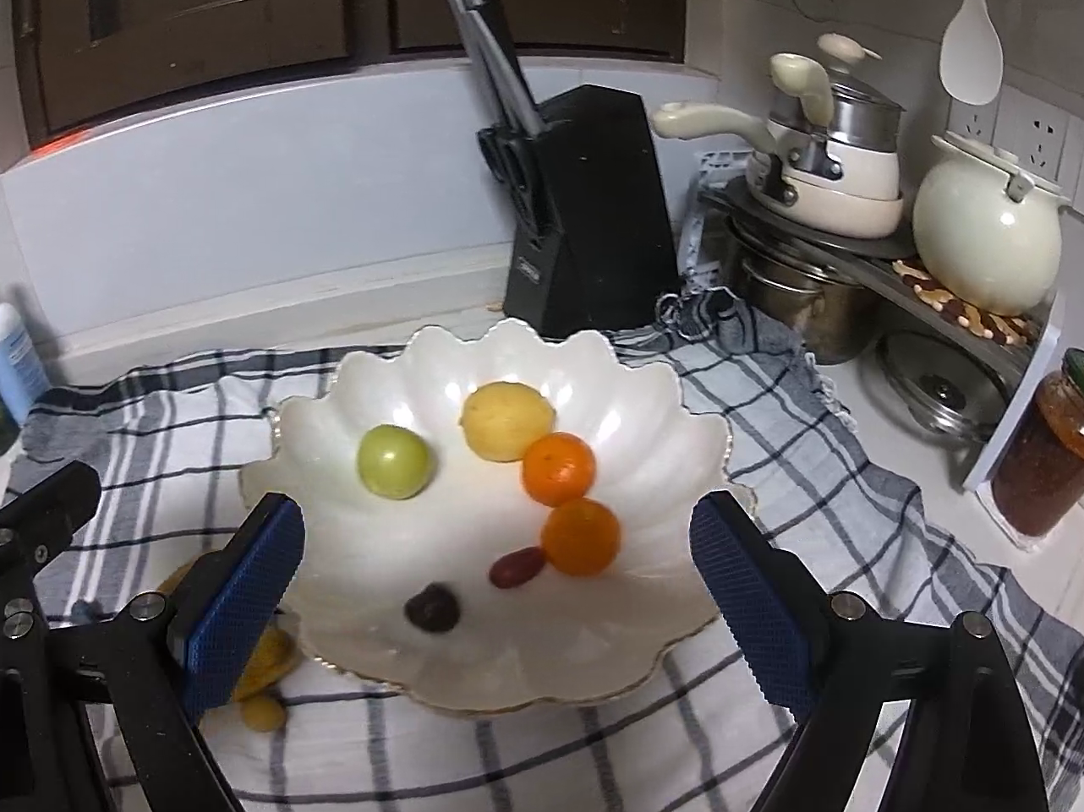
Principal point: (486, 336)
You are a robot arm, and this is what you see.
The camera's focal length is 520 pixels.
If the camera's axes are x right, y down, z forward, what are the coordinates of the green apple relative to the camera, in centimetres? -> -6.1, 7.1, 31.4
